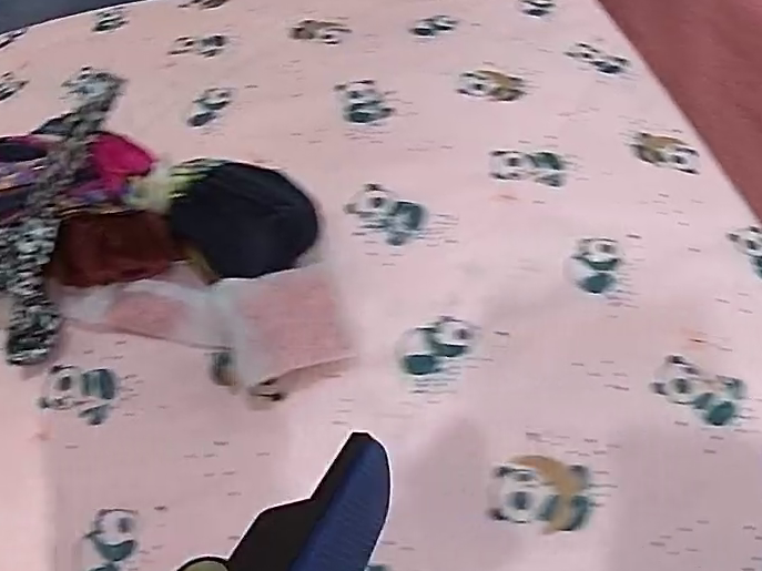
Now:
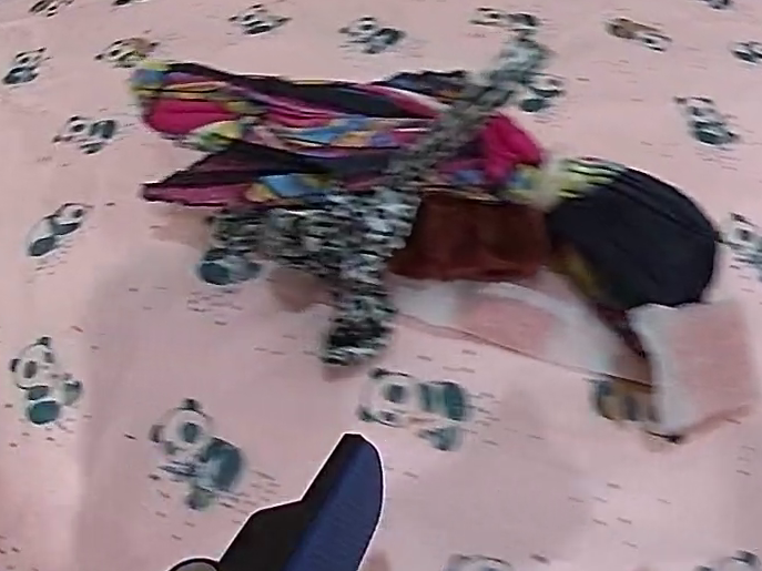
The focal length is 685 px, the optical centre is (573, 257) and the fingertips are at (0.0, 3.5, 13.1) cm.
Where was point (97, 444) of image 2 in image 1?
out of view
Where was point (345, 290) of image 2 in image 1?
[16, 304]
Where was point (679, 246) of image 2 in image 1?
[256, 224]
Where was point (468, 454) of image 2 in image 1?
[113, 425]
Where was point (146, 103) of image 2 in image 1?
out of view
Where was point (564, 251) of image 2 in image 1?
[183, 245]
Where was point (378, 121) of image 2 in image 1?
[23, 164]
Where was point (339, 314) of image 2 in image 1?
[13, 324]
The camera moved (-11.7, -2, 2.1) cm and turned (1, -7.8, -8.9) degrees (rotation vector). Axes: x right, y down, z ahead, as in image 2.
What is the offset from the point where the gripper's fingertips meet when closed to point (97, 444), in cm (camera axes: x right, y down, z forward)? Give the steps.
Same point in image 1: out of view, so can't triangulate
Estimated depth ≈ 17.9 cm
Right of the camera ≈ -15.7 cm
Down from the camera ≈ 6.2 cm
Offset = (right, down, depth) - fingertips = (-15.7, 6.2, 17.9) - (0.0, 3.5, 13.1) = (-15.7, 2.7, 4.8) cm
Between the fingers? no
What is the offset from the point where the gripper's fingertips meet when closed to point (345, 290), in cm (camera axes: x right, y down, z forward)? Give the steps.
Same point in image 1: (16, 304)
Lens distortion: too large to triangulate
Estimated depth ≈ 20.8 cm
Right of the camera ≈ -7.2 cm
Down from the camera ≈ 1.0 cm
Offset = (right, down, depth) - fingertips = (-7.2, 1.0, 20.8) - (0.0, 3.5, 13.1) = (-7.2, -2.5, 7.7) cm
Between the fingers? no
